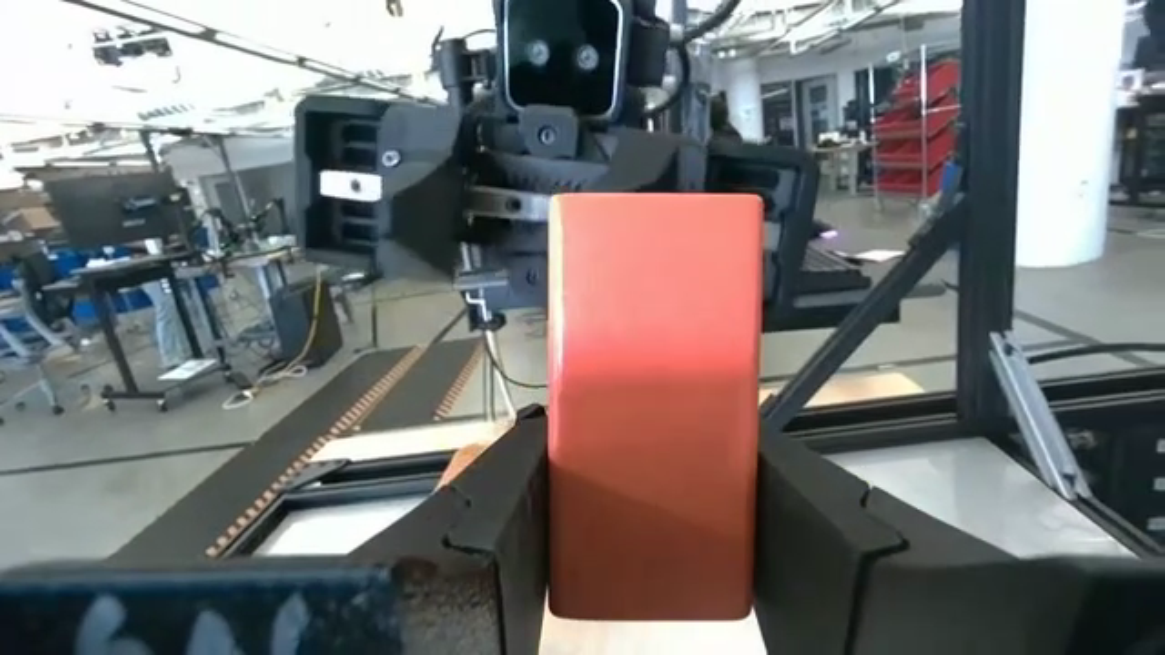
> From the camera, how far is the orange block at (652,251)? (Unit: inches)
The camera is 3.2 inches from the orange block at (652,251).
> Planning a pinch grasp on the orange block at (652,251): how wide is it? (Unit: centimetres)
2.8 centimetres or so.
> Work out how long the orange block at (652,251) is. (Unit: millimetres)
60 millimetres or so.
